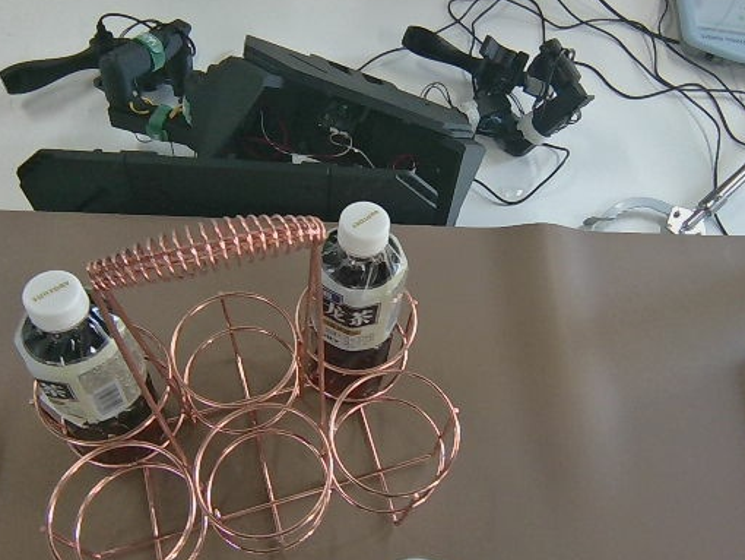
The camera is 55.5 centimeters above the table.
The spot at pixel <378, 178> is 4.2 centimeters above the table.
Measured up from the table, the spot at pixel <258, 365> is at 0.0 centimeters.
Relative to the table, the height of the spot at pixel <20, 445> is 0.0 centimeters.
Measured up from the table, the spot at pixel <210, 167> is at 4.8 centimeters.
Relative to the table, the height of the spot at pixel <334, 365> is 9.1 centimeters.
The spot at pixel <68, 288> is 21.4 centimeters above the table.
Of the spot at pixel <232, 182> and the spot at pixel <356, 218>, the spot at pixel <356, 218> is higher.
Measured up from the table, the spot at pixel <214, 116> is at 5.5 centimeters.
